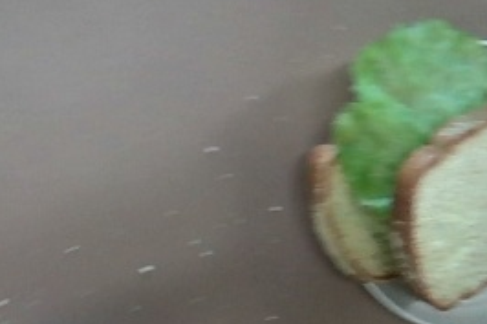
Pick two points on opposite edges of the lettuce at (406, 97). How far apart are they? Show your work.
True size ≈ 11.5 cm
Opposite edges: (345, 175), (459, 31)
Size in the image = √((459 - 345)² + (175 - 31)²) = 184 px
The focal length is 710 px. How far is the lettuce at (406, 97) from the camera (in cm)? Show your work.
Depth = focal length × true size / size in the image = 710 × 11.5 / 184 = 44.4 cm
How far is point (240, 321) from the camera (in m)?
0.498
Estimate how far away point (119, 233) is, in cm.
48.1
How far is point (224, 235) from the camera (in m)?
0.489
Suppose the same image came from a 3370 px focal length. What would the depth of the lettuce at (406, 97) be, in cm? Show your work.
Depth = focal length × true size / size in the image = 3370 × 11.5 / 184 = 210.6 cm
